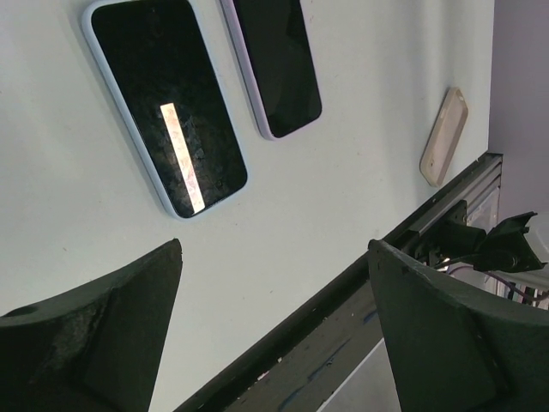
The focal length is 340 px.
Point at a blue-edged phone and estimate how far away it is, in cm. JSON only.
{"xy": [166, 112], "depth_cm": 22.9}
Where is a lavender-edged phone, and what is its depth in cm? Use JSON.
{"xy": [279, 63], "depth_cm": 28.4}
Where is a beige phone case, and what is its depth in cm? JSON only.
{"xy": [445, 135], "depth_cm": 52.9}
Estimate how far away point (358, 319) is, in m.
0.46
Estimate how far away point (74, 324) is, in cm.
7.1
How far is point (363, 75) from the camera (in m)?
0.38
